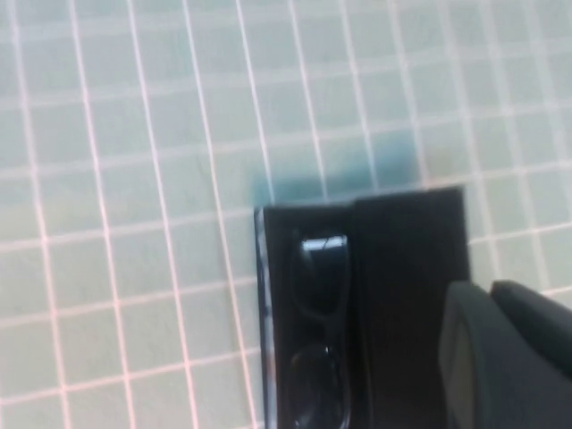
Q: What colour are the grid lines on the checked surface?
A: The grid lines are a pale pinkish white.
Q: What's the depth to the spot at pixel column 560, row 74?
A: 0.492 metres
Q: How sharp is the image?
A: Slightly blurry and soft.
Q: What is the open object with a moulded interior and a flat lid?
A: It appears to be an open eyeglasses case.
